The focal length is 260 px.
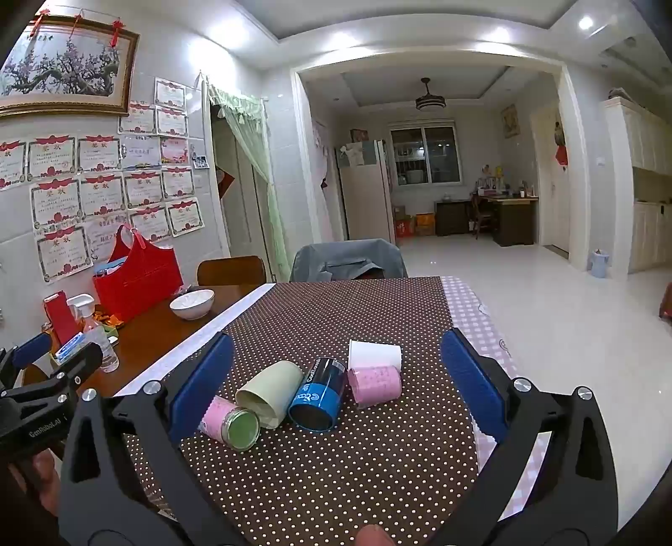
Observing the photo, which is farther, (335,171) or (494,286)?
(335,171)

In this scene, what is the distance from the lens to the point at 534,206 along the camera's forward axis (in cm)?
299.7

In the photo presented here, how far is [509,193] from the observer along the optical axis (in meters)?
3.583

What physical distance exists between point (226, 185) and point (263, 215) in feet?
1.665

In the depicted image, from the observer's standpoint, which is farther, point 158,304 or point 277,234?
point 277,234

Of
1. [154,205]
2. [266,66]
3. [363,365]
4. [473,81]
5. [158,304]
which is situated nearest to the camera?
[363,365]

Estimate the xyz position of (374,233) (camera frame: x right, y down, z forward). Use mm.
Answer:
(572, -407, 3977)

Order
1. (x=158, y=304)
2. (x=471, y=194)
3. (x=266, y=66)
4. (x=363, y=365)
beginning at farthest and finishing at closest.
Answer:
(x=471, y=194) → (x=266, y=66) → (x=158, y=304) → (x=363, y=365)

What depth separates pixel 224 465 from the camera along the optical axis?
24.3 centimetres

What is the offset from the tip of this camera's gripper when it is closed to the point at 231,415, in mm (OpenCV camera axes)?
(-138, 165, 144)

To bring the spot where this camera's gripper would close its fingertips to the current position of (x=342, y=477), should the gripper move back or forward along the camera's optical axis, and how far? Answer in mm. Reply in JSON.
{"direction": "forward", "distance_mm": 101}

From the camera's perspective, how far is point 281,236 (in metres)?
2.574

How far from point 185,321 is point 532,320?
2105 millimetres

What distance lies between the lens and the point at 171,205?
1.252 m

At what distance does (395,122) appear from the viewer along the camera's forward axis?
442.9 cm

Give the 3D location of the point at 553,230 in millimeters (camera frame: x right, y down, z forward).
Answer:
(3205, -439, 2829)

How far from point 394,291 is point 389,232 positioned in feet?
10.653

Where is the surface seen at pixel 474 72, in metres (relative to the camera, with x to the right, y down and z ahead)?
(1.955, -2.674, 2.567)

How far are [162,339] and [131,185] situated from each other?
875mm

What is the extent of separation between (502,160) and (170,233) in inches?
202.02

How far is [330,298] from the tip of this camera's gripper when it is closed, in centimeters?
64.8

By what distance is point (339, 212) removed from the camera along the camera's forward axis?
369.9 centimetres

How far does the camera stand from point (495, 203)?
3.437 meters

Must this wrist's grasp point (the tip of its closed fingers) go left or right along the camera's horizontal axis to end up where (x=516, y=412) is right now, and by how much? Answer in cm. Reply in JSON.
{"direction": "right", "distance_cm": 5.3}

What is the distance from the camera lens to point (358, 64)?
2117 millimetres

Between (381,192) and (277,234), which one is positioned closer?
(277,234)

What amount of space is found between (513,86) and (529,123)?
0.637 m
